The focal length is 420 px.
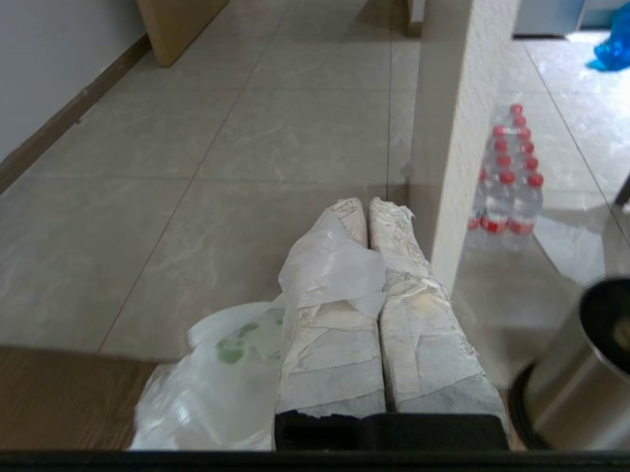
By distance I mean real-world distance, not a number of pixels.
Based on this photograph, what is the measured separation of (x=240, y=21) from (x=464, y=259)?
199.1cm

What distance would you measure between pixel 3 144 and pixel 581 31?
2.47 meters

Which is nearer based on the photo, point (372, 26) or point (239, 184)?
point (239, 184)

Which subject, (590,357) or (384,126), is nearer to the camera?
(590,357)

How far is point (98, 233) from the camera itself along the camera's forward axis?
120.0 cm

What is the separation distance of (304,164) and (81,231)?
677 millimetres

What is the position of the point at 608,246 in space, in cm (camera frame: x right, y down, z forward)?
(73.9, 2.7, 104.3)

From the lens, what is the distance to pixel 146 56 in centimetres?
209.6

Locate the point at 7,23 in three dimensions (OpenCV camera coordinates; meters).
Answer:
(-0.975, -0.674, 1.368)

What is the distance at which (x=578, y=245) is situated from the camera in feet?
3.46

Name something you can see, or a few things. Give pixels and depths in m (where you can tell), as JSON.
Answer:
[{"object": "bag", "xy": [220, 379]}, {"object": "bin", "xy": [629, 373]}, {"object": "dark wood floor", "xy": [4, 400], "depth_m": 0.863}]

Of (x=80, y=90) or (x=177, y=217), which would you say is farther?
(x=80, y=90)

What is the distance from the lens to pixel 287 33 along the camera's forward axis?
2.18 metres

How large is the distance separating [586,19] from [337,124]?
56.53 inches

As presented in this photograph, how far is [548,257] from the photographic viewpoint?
3.387ft

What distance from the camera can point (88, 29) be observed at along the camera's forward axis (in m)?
1.73

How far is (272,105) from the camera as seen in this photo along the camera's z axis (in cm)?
165.8

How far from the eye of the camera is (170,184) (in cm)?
133.9
